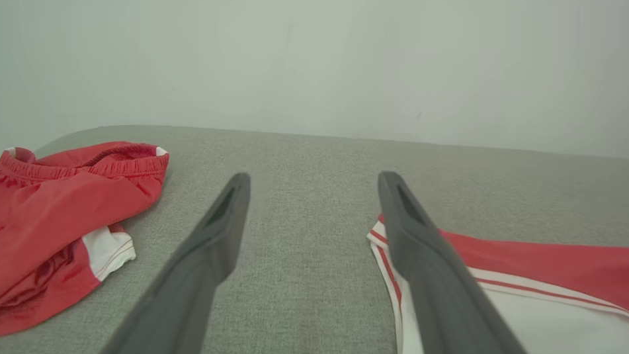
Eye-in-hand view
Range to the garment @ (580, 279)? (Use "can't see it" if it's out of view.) 23.3 centimetres
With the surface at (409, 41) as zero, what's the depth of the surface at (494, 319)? -51.0 centimetres
